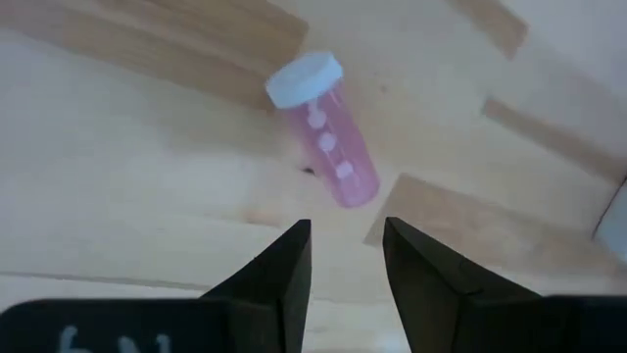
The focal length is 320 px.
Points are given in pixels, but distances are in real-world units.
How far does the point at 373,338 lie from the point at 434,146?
0.15 metres

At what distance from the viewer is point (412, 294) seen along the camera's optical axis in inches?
3.12

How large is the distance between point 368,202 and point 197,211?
0.08m

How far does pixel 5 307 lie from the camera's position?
0.428 feet

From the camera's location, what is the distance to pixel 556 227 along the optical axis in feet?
0.80

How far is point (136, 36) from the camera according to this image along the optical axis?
0.337ft

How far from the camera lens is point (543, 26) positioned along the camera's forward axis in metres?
0.15

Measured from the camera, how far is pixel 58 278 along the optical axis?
132 mm

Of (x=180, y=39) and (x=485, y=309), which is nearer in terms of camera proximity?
(x=485, y=309)

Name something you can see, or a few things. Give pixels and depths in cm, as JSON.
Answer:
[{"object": "bottle", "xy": [328, 147], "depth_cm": 13.8}]

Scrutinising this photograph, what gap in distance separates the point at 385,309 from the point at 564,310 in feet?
0.65

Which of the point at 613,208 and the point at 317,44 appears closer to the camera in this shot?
the point at 317,44

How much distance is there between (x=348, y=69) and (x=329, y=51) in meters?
0.01

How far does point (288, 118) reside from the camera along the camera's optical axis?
132mm

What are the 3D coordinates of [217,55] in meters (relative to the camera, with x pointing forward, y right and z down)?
(0.113, -0.036, -0.044)

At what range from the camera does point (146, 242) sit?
13.8cm

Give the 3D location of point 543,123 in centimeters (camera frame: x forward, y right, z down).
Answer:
(18.4, 13.2, -3.3)
